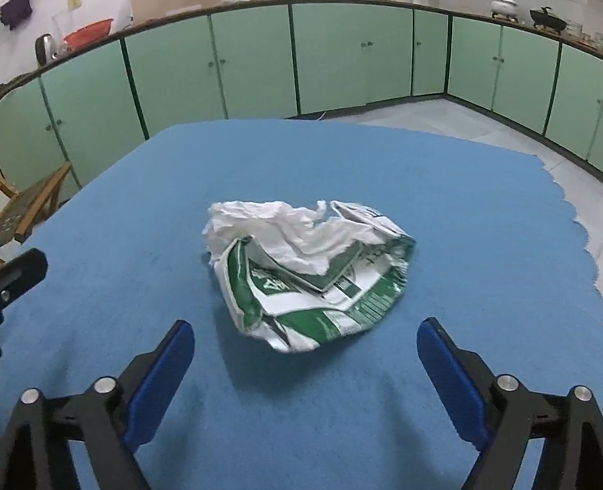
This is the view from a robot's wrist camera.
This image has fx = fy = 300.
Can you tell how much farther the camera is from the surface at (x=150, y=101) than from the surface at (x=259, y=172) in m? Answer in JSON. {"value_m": 0.954}
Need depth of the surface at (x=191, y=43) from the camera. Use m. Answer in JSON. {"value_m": 1.160}
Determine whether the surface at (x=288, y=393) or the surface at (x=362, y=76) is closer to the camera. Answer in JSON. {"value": "surface at (x=288, y=393)"}
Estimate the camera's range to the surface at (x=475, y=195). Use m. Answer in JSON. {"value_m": 0.235}
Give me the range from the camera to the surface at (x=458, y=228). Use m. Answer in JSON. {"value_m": 0.207}
